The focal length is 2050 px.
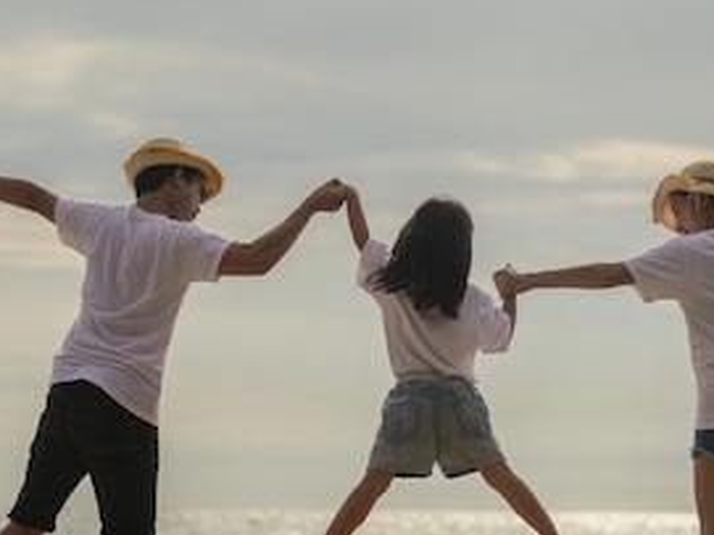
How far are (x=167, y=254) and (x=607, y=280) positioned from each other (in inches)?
69.6

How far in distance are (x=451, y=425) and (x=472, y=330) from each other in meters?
0.44

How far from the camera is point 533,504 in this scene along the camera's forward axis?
9.59 m

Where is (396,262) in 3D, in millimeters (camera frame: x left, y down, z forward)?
(-175, -23, 9083)

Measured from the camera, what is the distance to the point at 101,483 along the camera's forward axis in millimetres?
8248

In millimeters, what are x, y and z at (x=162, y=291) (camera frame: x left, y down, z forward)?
(785, 96, 8303)

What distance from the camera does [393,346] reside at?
9.40 metres

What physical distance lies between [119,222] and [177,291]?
15.0 inches

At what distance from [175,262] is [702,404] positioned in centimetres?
227

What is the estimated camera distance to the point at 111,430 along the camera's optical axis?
8190 millimetres

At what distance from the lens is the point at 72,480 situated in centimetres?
842

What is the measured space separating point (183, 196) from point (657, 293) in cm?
201

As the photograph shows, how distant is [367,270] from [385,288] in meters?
0.19

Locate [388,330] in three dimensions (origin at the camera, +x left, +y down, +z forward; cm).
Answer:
(-15, 29, 942)

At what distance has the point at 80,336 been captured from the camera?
27.5 feet

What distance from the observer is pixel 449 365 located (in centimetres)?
929

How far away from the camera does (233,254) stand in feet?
26.8

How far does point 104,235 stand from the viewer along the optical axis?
27.7 feet
